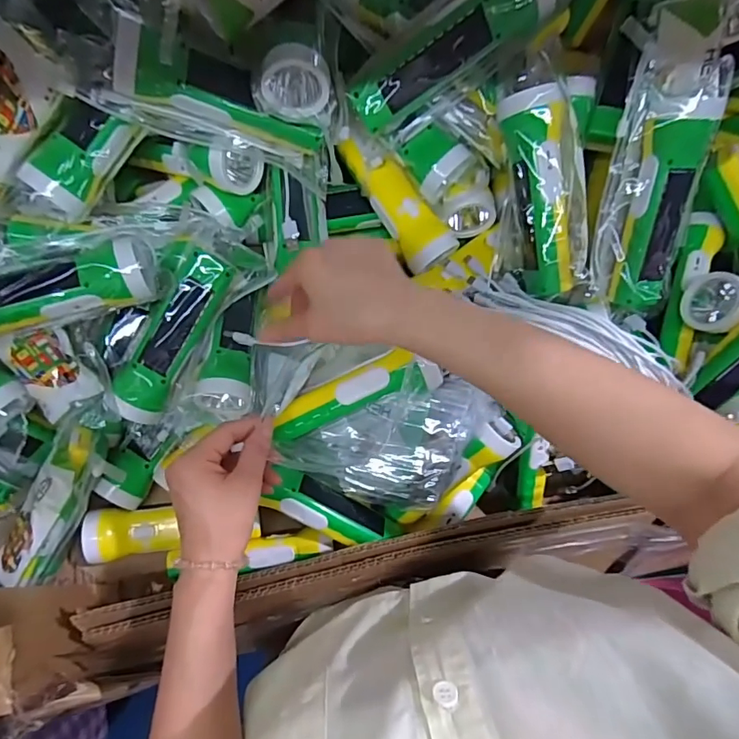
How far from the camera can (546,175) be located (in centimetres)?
42.9

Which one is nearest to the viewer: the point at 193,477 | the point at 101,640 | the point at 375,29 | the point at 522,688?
the point at 522,688

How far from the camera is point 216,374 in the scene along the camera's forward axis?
435 mm

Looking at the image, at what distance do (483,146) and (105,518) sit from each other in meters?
0.501

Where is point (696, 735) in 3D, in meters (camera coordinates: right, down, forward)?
(0.115, 0.130, 0.165)

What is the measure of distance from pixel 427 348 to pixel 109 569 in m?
0.411

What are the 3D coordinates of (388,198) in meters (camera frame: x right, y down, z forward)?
(0.017, -0.159, 0.489)

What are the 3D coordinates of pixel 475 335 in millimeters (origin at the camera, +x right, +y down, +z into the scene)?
(68, -19, 323)

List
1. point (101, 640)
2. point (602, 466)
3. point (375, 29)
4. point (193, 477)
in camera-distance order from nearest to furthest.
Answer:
point (602, 466)
point (193, 477)
point (101, 640)
point (375, 29)

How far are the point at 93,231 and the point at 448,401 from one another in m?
0.346

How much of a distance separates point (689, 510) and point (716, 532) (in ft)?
0.079

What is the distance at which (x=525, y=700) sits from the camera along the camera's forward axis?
0.197 meters

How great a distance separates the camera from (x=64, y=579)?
478 mm

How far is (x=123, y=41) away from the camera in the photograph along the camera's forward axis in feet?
1.195

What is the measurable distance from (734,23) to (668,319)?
0.254 metres

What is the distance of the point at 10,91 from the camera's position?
38.3cm

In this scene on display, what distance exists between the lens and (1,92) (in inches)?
15.17

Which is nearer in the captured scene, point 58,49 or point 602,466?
point 602,466

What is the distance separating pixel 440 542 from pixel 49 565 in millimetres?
371

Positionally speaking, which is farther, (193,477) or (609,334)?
(609,334)

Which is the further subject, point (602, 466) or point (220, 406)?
point (220, 406)

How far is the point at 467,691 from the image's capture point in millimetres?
207

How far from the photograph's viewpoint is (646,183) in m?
0.437
